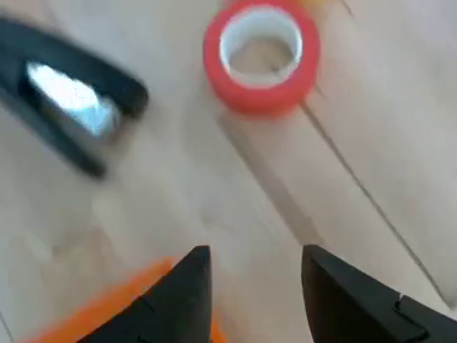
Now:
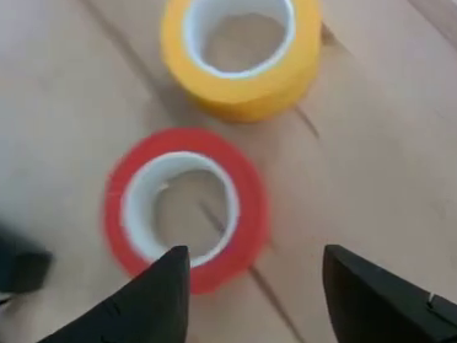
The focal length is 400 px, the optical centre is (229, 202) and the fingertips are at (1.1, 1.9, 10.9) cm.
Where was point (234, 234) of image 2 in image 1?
[295, 69]
